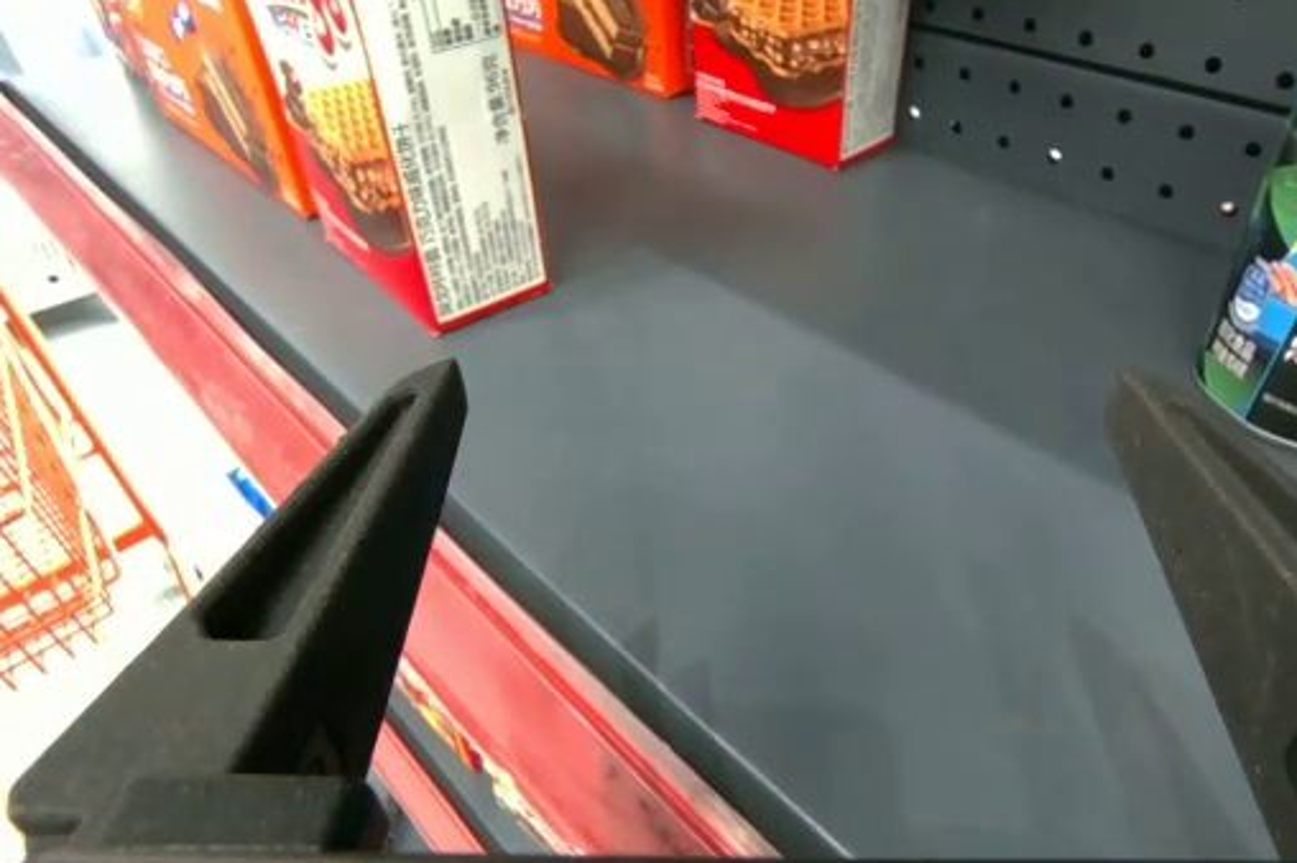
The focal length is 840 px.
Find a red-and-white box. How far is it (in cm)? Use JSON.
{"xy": [795, 16], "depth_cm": 42.3}
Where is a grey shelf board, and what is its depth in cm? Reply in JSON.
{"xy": [790, 494], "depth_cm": 25.9}
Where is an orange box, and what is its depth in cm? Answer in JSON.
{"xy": [596, 6], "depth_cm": 54.3}
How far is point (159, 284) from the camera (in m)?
0.37
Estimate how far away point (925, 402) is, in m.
0.29
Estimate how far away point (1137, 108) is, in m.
0.39
